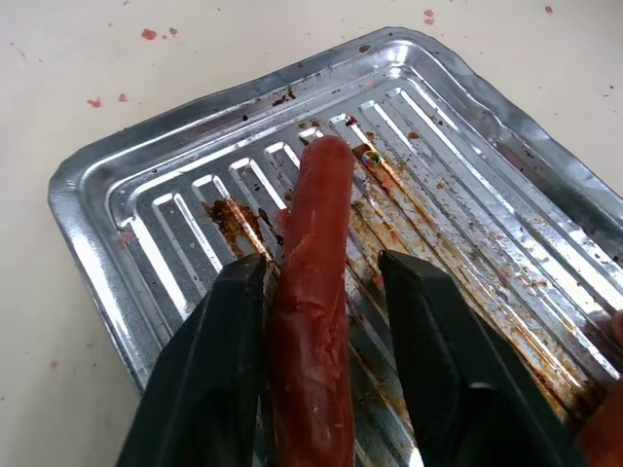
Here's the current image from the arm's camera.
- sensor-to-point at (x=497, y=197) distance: 127 mm
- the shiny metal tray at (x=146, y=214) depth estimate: 111 mm
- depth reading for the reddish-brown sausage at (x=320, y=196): 104 mm
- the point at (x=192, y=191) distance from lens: 117 mm
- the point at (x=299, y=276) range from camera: 89 mm
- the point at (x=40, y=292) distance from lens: 111 mm
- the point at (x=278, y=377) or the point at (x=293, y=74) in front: the point at (x=278, y=377)
